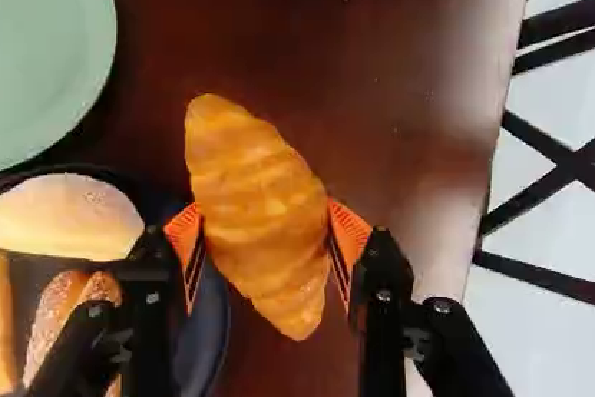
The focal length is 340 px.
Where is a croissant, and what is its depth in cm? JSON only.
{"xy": [263, 205], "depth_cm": 15.8}
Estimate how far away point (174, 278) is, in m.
0.131
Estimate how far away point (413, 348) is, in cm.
11.5
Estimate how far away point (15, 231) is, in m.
0.244
